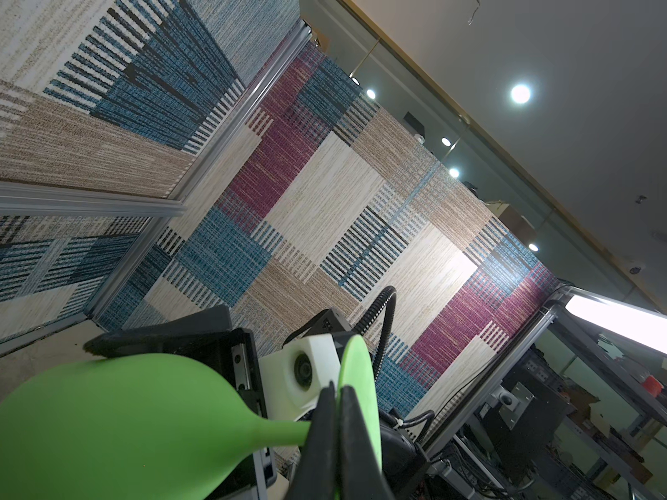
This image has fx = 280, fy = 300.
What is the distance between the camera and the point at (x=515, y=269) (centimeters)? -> 81.9 centimetres
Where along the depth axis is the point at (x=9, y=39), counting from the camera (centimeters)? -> 29.1 centimetres
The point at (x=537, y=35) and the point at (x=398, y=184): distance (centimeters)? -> 157.4 centimetres
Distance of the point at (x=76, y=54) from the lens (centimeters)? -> 35.0 centimetres
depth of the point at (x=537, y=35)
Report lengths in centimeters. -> 153.7 centimetres
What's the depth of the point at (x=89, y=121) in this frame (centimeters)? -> 43.2 centimetres
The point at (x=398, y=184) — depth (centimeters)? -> 78.0 centimetres
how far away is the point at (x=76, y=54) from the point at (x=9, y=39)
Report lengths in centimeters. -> 6.5 centimetres
